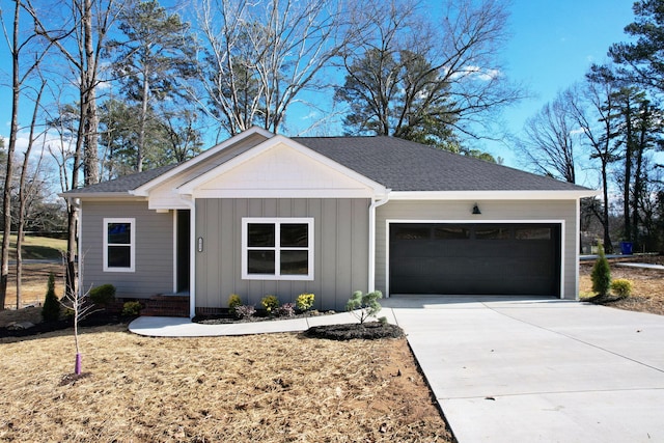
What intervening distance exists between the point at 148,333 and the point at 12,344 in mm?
2362

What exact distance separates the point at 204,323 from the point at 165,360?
2.31 m

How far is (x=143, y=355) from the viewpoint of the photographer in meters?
5.65

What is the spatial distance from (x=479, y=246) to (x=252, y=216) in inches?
225

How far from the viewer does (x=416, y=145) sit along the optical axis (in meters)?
12.9

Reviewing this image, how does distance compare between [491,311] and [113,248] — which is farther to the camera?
[113,248]

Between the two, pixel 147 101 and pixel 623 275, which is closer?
pixel 623 275

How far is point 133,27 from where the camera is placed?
20.2m

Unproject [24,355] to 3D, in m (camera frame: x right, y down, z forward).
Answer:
(-4.87, 2.12, 6.01)

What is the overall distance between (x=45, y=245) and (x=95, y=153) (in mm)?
22628

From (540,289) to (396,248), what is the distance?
379 cm

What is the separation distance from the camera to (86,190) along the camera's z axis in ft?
32.4

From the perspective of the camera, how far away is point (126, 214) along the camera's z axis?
392 inches

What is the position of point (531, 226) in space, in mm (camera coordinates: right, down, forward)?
(5028, 131, 9562)

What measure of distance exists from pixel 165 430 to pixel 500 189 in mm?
8399

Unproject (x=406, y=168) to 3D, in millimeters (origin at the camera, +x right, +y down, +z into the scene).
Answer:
(2093, -1493, 10719)

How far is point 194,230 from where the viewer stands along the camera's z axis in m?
8.12

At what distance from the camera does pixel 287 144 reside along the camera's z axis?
316 inches

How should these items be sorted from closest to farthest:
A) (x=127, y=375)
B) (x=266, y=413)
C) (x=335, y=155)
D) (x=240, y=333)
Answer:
(x=266, y=413) < (x=127, y=375) < (x=240, y=333) < (x=335, y=155)

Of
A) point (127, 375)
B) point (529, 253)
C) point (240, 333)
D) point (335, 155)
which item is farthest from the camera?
point (335, 155)

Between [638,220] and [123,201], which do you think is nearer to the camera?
[123,201]

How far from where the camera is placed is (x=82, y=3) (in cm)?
1347

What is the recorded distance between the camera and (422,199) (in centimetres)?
941
